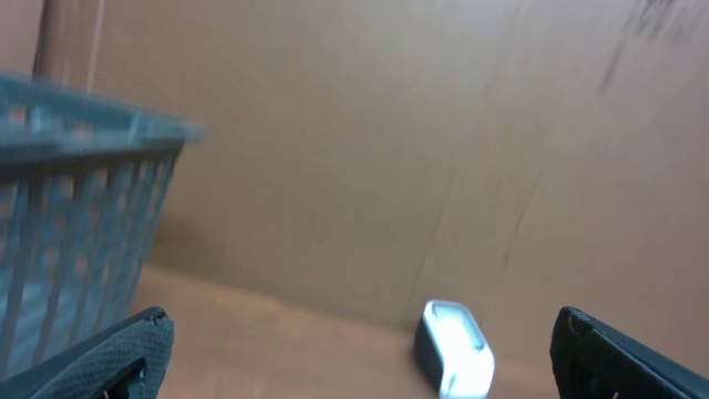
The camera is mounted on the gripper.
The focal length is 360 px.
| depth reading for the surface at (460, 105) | 60.2 centimeters |
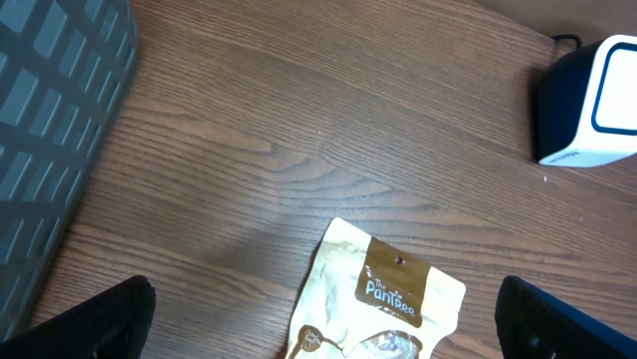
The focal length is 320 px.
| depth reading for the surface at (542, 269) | 36.0 centimeters |
